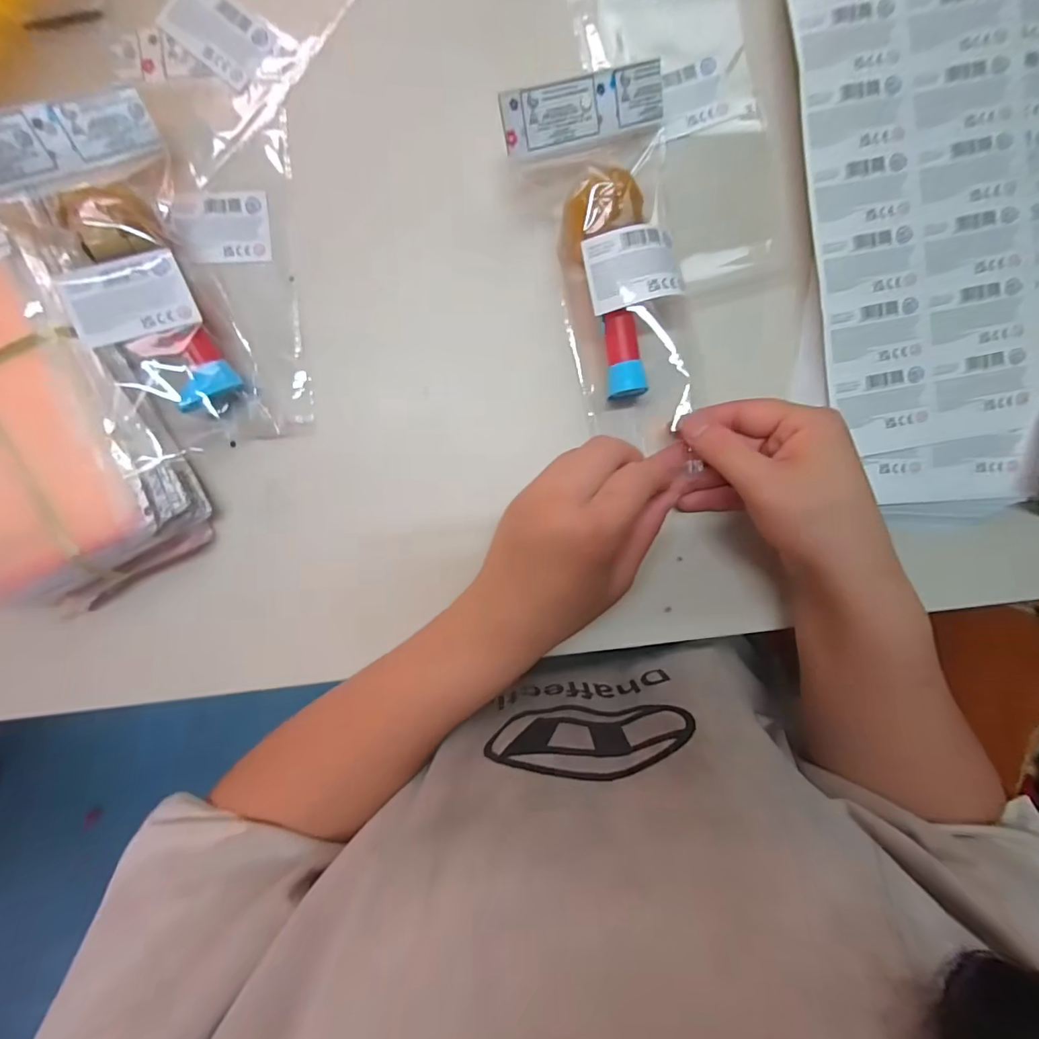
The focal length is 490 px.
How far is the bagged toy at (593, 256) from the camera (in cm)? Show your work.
Edge pixels: (579, 75), (649, 453)
Physical size ≈ 22.5 cm
Size in the image = √((649 − 579)² + (453 − 75)²) = 384 px
Depth = focal length × physical size / size in the image = 490 × 22.5 / 384 = 28.7 cm
